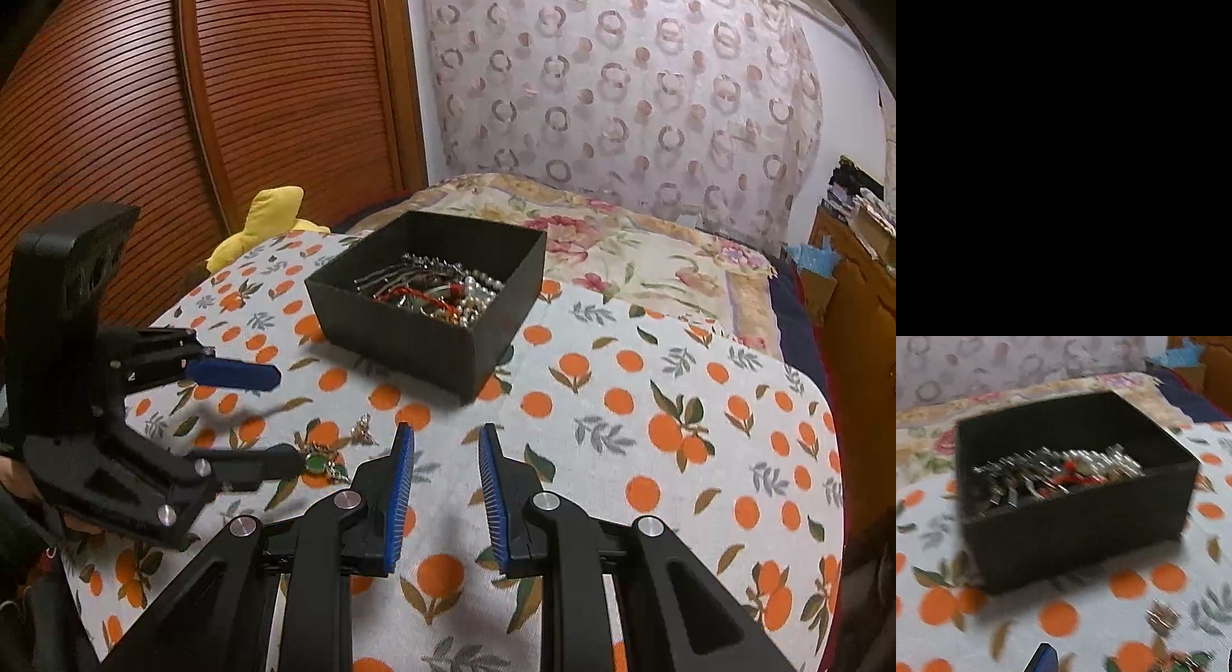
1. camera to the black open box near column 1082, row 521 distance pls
15.8 cm
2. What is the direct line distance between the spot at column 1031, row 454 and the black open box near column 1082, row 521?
10.0 cm
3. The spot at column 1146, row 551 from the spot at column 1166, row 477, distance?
5.3 cm
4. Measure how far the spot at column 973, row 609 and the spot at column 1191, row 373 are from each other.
185.3 cm
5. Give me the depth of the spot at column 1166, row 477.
15.8 cm
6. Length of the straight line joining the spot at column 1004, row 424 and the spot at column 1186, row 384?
126.2 cm
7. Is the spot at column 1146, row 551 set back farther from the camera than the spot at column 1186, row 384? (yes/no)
No
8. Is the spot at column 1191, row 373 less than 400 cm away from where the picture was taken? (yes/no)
Yes
